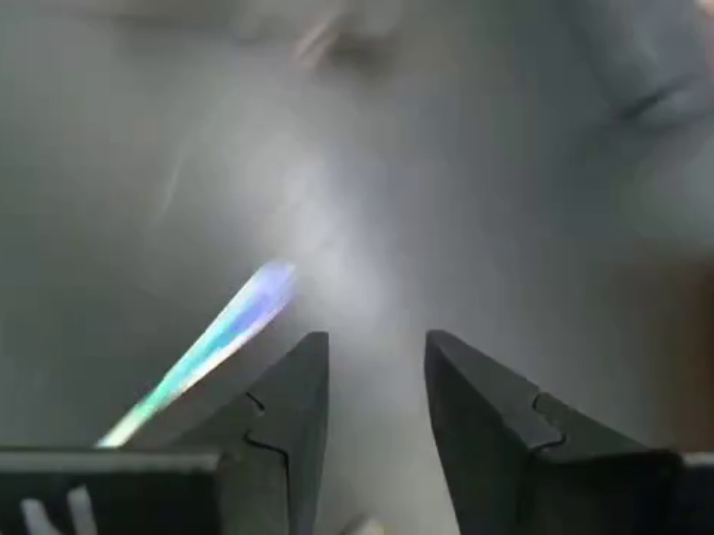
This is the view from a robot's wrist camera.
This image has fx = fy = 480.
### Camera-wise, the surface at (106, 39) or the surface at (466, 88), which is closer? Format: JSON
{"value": "surface at (106, 39)"}

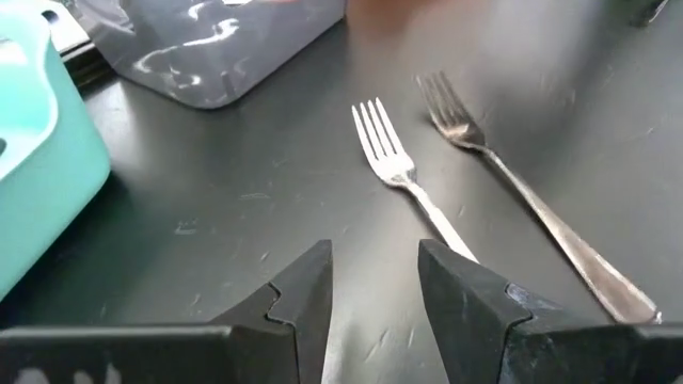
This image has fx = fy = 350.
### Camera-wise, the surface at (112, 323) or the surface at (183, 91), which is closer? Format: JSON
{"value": "surface at (112, 323)"}

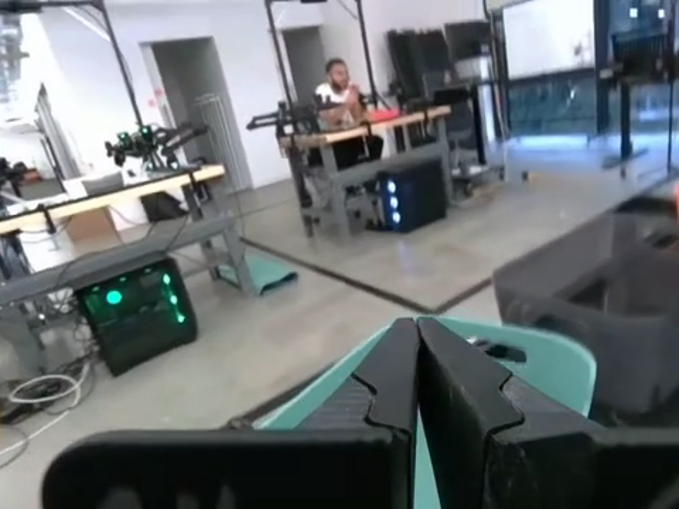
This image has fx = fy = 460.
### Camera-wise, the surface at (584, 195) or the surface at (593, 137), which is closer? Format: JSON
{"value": "surface at (584, 195)"}

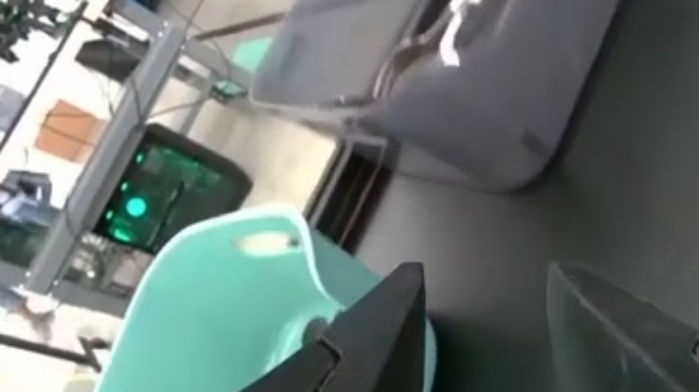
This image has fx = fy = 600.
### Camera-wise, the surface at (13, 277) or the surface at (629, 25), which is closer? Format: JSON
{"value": "surface at (629, 25)"}

